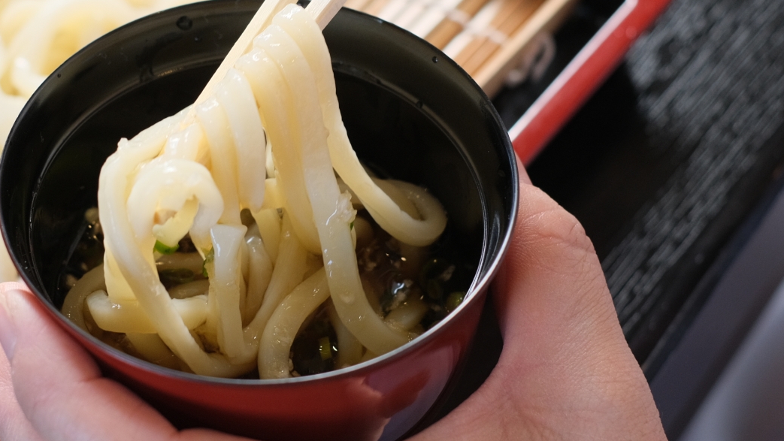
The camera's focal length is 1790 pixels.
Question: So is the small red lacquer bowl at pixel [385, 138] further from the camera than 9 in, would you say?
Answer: yes

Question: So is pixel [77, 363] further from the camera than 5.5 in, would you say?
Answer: yes

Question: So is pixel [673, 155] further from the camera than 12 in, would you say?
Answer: yes

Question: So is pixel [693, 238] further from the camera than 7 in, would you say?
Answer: yes

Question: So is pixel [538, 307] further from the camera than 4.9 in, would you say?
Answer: yes

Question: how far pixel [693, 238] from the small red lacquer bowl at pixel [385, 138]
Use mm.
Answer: Straight line: 99 mm.

